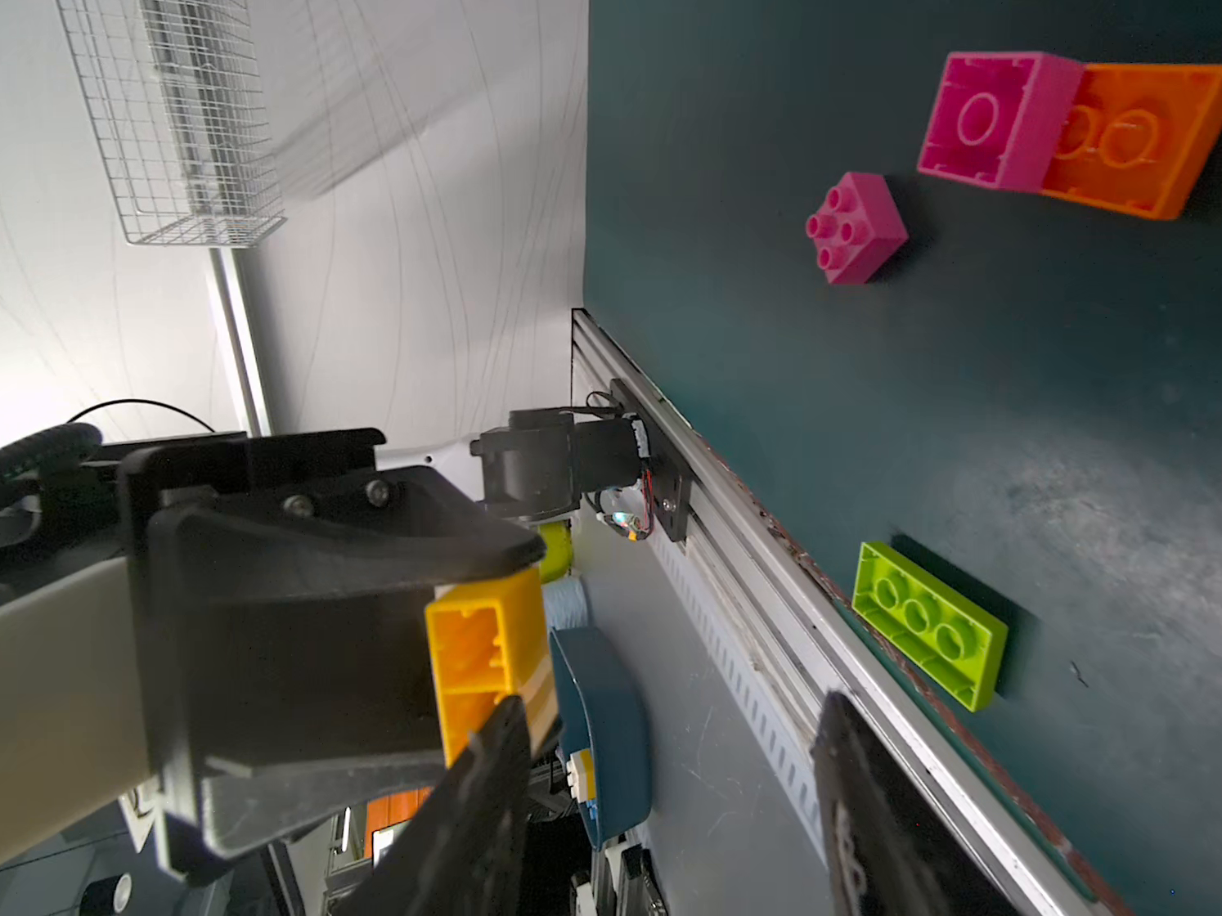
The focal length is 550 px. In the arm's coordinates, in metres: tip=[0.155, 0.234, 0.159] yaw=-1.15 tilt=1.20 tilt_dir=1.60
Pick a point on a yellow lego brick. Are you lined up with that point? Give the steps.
Yellow lego brick: at (484, 621)
Where the gripper would land, going straight down: (1173, 590)
Error right in the image ≈ -0.024 m
Error up in the image ≈ 0.012 m (measured parallel to the ground, though from here the point appears below the landing spot)
Image right, in the arm's axes = (cos(yaw), sin(yaw)) = (cos(-1.15), sin(-1.15)) = (0.408, -0.913)
Image up, in the arm's axes = (-sin(yaw), cos(yaw)) = (0.913, 0.408)
Move = error right × image right + error up × image up = -0.024 × (0.408, -0.913) + 0.012 × (0.913, 0.408) = (0.001, 0.027) m
Goal = tip + move = (0.155, 0.234) + (0.001, 0.027) = (0.156, 0.261) m
Distance to move = √(0.001² + 0.027²) = 0.027 m
Lined up (within 0.02 m)? 0.027 ≥ 0.02, so no
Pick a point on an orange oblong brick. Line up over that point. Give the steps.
Orange oblong brick: at (1149, 113)
Where the gripper would land, going straight down: (1173, 590)
Error right in the image ≈ -0.006 m
Error up in the image ≈ 0.118 m
Image right, in the arm's axes = (cos(yaw), sin(yaw)) = (cos(-1.15), sin(-1.15)) = (0.408, -0.913)
Image up, in the arm's axes = (-sin(yaw), cos(yaw)) = (0.913, 0.408)
Move = error right × image right + error up × image up = -0.006 × (0.408, -0.913) + 0.118 × (0.913, 0.408) = (0.105, 0.054) m
Goal = tip + move = (0.155, 0.234) + (0.105, 0.054) = (0.260, 0.288) m
Distance to move = √(0.105² + 0.054²) = 0.118 m
Lined up before moving (within 0.02 m)? 0.118 ≥ 0.02, so no
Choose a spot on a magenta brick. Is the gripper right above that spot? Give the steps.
Magenta brick: at (1002, 106)
Where the gripper would land, going straight down: (1173, 590)
Error right in the image ≈ -0.034 m
Error up in the image ≈ 0.127 m
Image right, in the arm's axes = (cos(yaw), sin(yaw)) = (cos(-1.15), sin(-1.15)) = (0.408, -0.913)
Image up, in the arm's axes = (-sin(yaw), cos(yaw)) = (0.913, 0.408)
Move = error right × image right + error up × image up = -0.034 × (0.408, -0.913) + 0.127 × (0.913, 0.408) = (0.102, 0.083) m
Goal = tip + move = (0.155, 0.234) + (0.102, 0.083) = (0.257, 0.317) m
Distance to move = √(0.102² + 0.083²) = 0.132 m
Lined up (within 0.02 m)? 0.132 ≥ 0.02, so no
